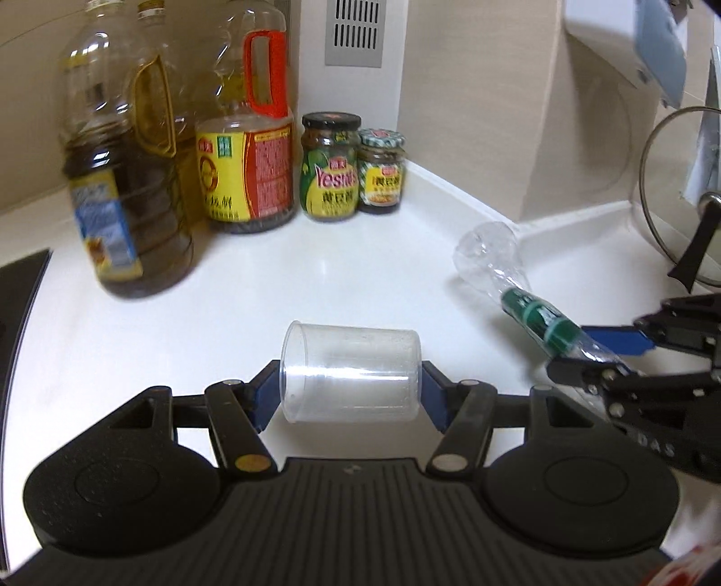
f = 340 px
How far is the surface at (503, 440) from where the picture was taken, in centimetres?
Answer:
18.6 cm
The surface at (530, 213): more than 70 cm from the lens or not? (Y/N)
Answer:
N
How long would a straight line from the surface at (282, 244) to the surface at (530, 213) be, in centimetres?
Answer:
26.0 cm
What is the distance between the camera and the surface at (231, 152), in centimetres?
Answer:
29.6 cm
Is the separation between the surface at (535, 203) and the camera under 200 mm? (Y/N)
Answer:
N
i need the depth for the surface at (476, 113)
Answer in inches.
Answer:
11.9 in
